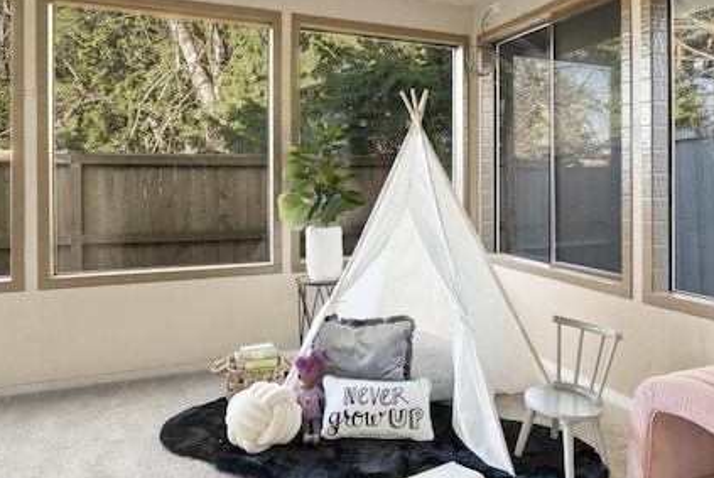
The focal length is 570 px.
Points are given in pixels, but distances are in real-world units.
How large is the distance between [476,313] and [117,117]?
241cm

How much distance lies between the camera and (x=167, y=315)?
139 inches

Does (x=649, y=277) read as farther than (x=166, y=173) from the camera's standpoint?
No

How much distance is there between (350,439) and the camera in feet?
8.56

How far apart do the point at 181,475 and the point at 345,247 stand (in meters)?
2.03

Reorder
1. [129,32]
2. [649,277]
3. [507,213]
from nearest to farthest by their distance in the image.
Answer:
[649,277] → [129,32] → [507,213]

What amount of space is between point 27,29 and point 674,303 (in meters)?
3.63

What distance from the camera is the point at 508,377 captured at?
3153mm

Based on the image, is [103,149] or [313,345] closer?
[313,345]

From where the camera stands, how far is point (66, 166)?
10.9ft

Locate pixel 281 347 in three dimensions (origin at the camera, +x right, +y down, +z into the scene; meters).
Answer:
(-0.50, 0.70, 3.81)

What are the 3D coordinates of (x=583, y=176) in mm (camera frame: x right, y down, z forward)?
(1331, -370, 3292)

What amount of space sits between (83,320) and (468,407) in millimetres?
2233

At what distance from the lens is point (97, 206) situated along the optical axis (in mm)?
3436

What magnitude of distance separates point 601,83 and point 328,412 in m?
2.28

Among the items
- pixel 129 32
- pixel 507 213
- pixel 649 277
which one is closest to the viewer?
pixel 649 277

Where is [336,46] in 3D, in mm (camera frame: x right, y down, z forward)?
(-139, -1331, 3826)

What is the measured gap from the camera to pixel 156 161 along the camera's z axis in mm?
3539

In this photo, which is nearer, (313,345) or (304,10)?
(313,345)

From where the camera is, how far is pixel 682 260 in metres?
2.76

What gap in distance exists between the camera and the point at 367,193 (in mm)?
4091

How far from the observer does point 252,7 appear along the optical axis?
11.5 ft

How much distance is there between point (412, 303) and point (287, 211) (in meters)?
0.92
